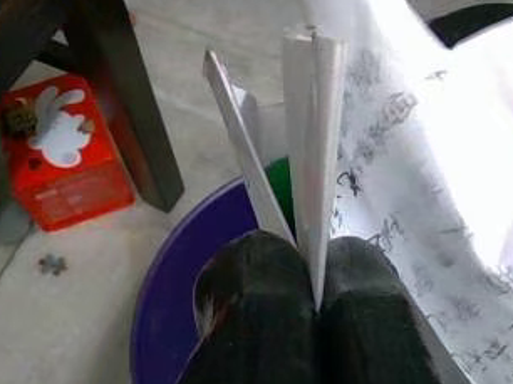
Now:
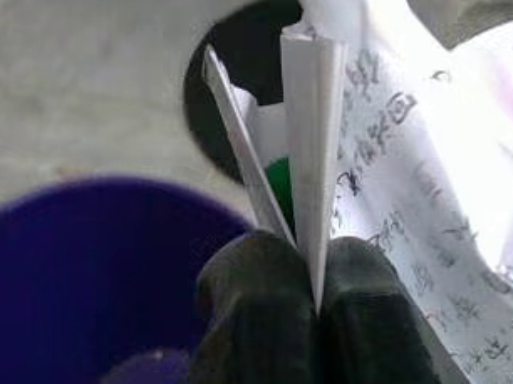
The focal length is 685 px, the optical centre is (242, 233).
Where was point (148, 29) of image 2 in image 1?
hidden
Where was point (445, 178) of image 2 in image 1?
moved
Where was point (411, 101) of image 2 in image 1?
moved
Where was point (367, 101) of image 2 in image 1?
moved
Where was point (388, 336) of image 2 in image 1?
on the gripper
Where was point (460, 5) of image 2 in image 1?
out of view
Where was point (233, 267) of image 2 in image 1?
on the gripper
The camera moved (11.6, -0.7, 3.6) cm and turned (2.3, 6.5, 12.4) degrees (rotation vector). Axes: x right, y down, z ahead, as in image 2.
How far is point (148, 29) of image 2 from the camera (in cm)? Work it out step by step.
In image 1: hidden, so can't triangulate
Estimated depth ≈ 87.3 cm
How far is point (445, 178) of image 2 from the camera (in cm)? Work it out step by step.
In image 1: it moved, so can't triangulate
Estimated depth ≈ 10.8 cm
